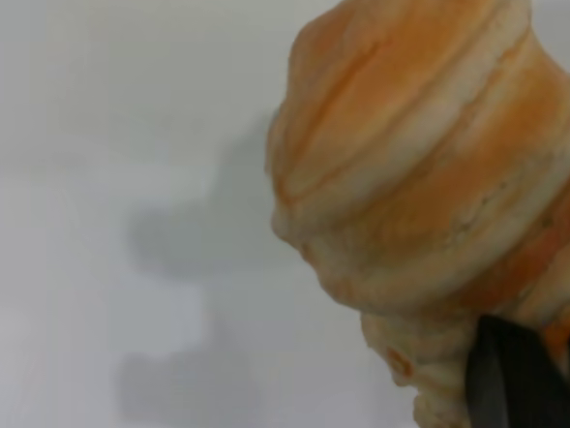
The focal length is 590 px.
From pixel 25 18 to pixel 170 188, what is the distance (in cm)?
9.4

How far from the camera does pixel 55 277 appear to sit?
0.255m

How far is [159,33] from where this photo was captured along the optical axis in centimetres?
26.2

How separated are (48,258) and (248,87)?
0.113 meters

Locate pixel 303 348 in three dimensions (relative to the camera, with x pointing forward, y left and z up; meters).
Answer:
(0.262, -0.008, -0.059)

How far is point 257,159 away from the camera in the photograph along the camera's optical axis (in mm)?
264

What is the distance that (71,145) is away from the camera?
0.258 m

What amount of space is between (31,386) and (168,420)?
58 mm

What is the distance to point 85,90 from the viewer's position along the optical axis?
259mm

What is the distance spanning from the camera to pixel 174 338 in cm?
25.8

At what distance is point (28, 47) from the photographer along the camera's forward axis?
0.845ft

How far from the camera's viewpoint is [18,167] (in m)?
0.256

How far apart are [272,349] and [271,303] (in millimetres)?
20

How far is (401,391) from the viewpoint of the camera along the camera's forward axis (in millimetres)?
263

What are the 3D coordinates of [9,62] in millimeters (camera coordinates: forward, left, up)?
(257, 116, 64)

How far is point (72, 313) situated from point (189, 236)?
0.190ft

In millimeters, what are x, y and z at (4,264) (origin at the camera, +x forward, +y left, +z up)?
(254, 117, -21)

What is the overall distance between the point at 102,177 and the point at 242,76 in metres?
0.075
